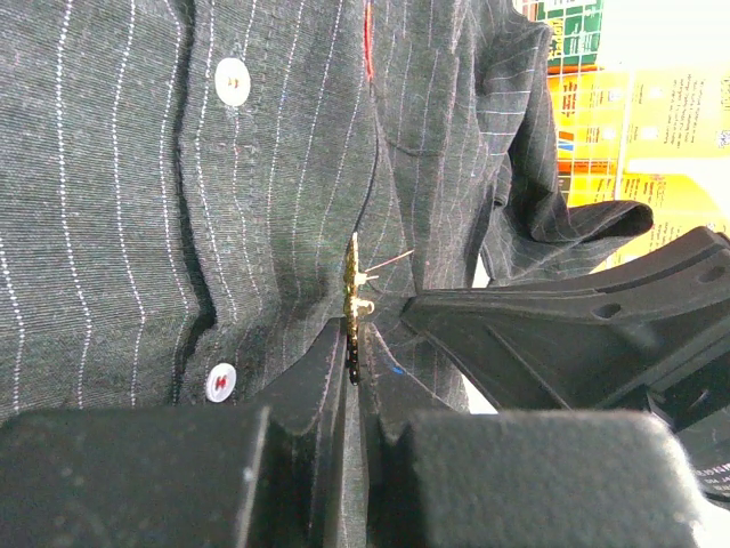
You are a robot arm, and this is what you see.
closer one (the orange-yellow cartons at pixel (673, 103), pixel (623, 349)): pixel (623, 349)
distance from the orange-yellow cartons at pixel (673, 103) to pixel (264, 284): 367 mm
distance pixel (623, 349) to pixel (432, 125): 122 mm
sensor-to-pixel (497, 316) distance: 180 mm
far object pixel (432, 125) vs pixel (329, 340): pixel (432, 125)
